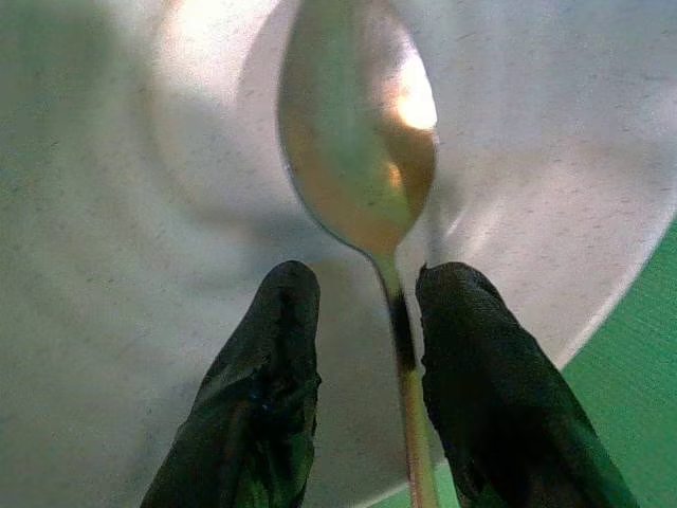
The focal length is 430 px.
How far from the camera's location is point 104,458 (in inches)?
3.84

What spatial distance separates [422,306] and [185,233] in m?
0.06

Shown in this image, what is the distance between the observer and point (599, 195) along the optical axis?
0.10 metres

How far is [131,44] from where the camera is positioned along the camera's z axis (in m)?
0.08

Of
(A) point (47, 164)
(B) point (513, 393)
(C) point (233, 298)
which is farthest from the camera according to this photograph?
(C) point (233, 298)

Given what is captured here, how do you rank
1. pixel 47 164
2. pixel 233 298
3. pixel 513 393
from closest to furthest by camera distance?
pixel 513 393 < pixel 47 164 < pixel 233 298

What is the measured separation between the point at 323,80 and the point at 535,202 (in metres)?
0.06

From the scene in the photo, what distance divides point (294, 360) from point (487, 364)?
31 mm

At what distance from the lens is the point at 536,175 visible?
109 millimetres

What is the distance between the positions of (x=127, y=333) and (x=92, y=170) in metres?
0.04

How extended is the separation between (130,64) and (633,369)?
0.20 meters

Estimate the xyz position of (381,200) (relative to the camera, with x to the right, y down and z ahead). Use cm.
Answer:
(1.1, -1.3, 11.0)

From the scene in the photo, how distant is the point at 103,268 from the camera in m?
0.09

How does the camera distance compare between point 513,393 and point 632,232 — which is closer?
point 513,393

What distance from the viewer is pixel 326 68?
96 mm

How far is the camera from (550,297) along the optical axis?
109 mm

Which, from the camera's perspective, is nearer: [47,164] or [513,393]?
[513,393]

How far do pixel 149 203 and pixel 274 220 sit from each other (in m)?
0.03

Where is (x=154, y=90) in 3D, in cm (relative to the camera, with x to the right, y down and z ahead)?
(-3.8, -3.3, 8.7)

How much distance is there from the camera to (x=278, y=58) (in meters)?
0.09

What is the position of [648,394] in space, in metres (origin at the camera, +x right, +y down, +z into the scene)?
(0.119, 0.056, 0.165)

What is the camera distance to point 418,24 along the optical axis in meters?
0.10

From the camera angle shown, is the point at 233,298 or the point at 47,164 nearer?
the point at 47,164
